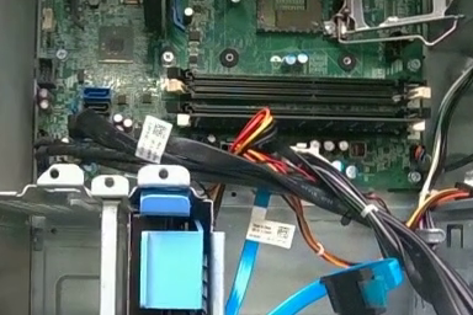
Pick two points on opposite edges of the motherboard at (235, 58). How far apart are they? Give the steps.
True size ≈ 24.3 cm
Opposite edges: (37, 58), (423, 58)
Apparent size = 423 − 37 = 386 px
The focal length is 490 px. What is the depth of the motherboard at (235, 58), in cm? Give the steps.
Depth = focal length × true size ÷ apparent size = 490 × 24.3 ÷ 386 = 30.8 cm
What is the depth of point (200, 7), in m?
0.308
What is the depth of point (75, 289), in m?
0.315
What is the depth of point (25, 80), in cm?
27.9
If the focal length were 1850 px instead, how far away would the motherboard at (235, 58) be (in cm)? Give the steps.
Depth = focal length × true size ÷ apparent size = 1850 × 24.3 ÷ 386 = 116.5 cm
